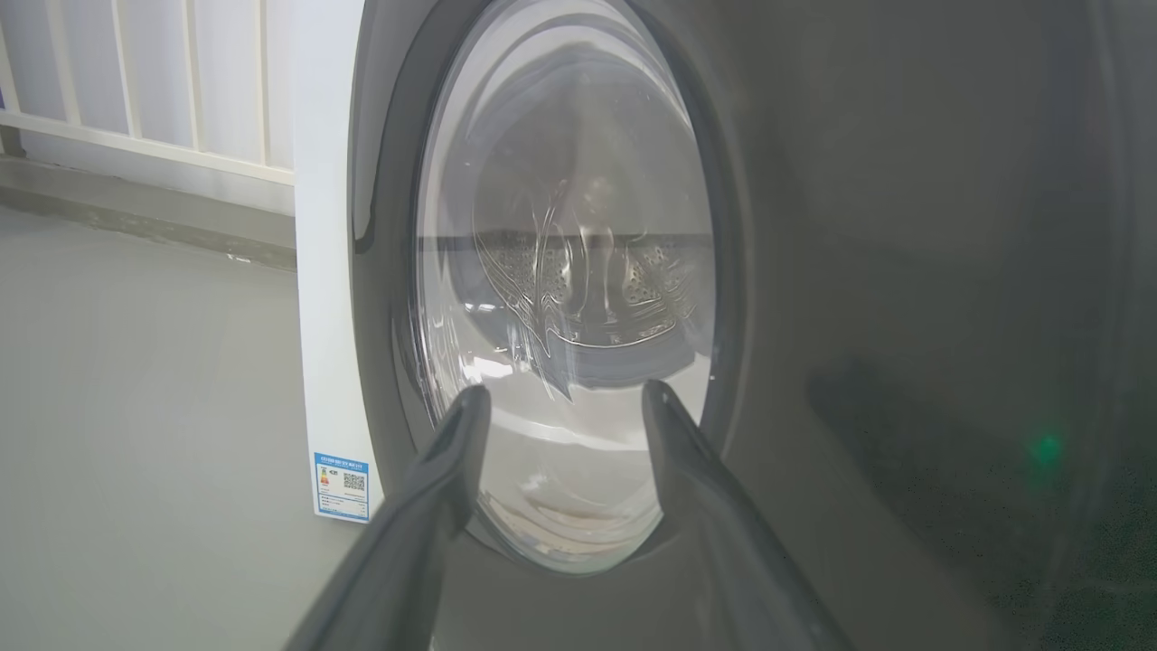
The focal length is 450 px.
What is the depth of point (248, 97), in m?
1.019
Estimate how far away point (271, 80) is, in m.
1.008
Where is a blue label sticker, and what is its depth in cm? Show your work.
Position in the image: (343, 485)
Opposite edges: (313, 489), (368, 487)
Span in pixels = √((368 − 313)² + (489 − 487)²) = 55 px
Physical span ≈ 7.1 cm
Distance = focal length × physical span ÷ span in pixels = 450 × 7.1 ÷ 55 = 58.1 cm
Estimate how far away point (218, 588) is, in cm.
48.5
